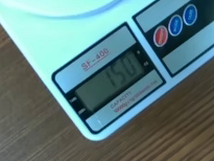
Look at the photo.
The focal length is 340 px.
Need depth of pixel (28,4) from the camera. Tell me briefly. Its depth is about 22.2cm.
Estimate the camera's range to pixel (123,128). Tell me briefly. 27.0cm or so.
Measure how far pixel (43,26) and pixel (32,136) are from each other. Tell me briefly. Roughly 8.5cm in a straight line.
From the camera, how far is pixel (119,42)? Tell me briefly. Close to 24.9cm.
